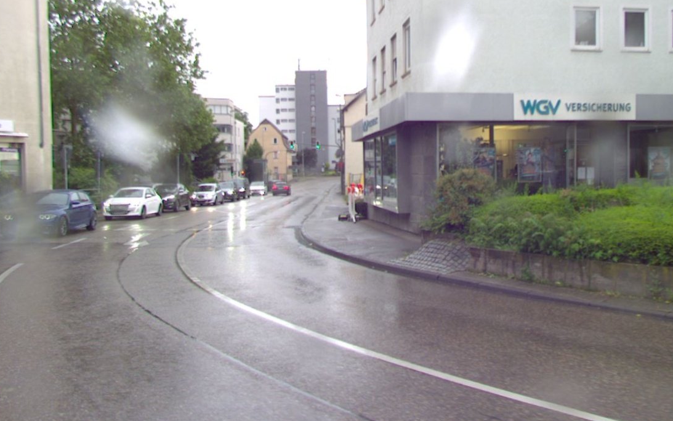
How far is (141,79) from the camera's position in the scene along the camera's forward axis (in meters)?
41.4

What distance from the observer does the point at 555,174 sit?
16353mm

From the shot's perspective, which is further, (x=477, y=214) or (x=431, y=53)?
(x=431, y=53)

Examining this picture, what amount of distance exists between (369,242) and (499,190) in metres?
4.62

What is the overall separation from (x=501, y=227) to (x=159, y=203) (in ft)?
78.1

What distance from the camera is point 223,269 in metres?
12.0

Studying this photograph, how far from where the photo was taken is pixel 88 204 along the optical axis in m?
21.9

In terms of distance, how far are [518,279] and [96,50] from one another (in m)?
32.1

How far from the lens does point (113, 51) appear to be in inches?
1389

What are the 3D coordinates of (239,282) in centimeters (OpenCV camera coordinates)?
(-160, 115, 1042)

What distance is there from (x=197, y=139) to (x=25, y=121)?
57.9 feet

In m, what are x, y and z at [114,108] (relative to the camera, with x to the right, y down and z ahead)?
(-13.30, -6.00, 37.87)

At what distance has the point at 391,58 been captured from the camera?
64.6ft

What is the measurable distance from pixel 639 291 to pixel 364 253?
6536 millimetres

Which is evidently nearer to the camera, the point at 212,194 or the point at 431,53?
the point at 431,53

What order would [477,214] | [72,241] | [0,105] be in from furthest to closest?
[0,105] → [72,241] → [477,214]

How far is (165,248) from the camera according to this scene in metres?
15.9

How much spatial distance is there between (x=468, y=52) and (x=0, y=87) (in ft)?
72.9

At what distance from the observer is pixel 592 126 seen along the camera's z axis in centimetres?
1767

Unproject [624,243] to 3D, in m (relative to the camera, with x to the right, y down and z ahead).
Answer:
(4.00, 0.45, 8.31)

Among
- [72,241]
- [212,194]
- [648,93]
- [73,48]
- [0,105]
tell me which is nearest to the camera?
[648,93]

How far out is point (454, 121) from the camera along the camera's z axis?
51.1 feet

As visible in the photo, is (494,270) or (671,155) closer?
(494,270)
